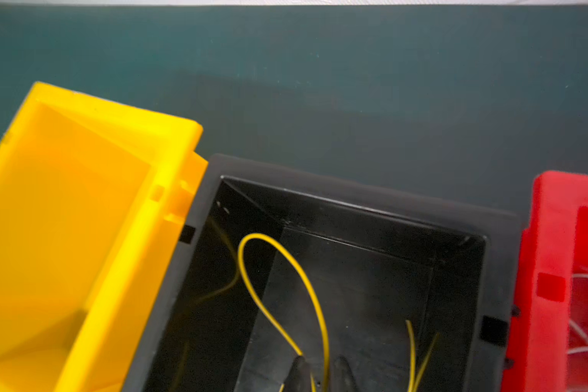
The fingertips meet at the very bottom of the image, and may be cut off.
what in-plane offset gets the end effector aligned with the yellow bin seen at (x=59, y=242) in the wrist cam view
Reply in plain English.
171 millimeters to the left and 2 millimeters up in the gripper's own frame.

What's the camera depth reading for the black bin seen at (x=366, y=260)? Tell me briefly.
Maybe 162 millimeters.

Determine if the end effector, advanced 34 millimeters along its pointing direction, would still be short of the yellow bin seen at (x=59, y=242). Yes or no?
yes

